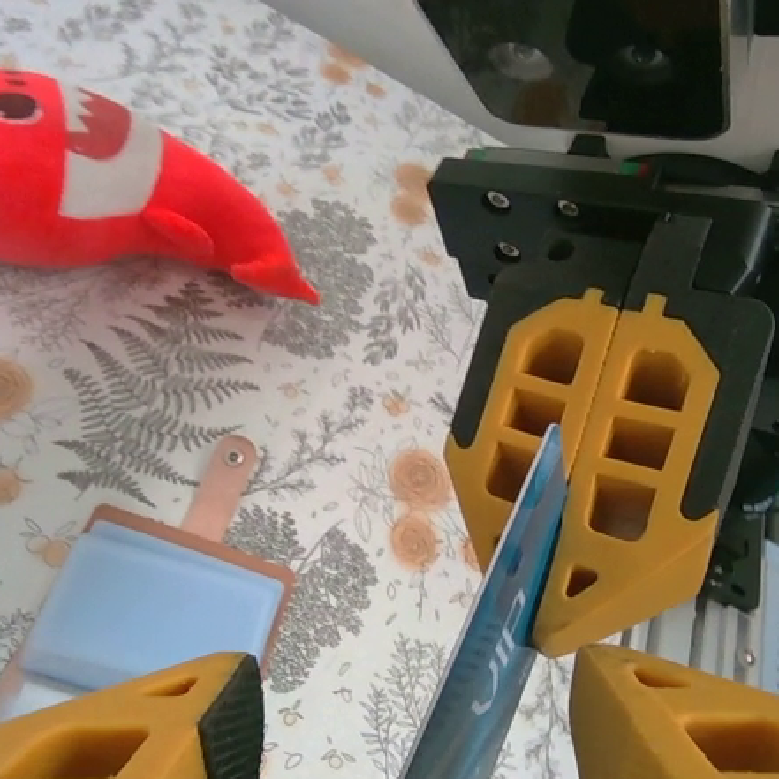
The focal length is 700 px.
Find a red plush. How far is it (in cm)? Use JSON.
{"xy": [37, 172], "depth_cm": 33.2}
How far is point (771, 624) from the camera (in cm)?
45.0
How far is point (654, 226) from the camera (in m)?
0.13
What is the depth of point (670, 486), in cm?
11.9
